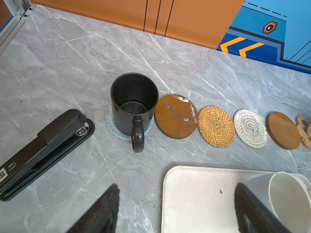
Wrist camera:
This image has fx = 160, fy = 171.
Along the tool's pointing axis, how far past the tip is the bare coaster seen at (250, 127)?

29.4cm

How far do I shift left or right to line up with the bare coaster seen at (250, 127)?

20.8cm to the right

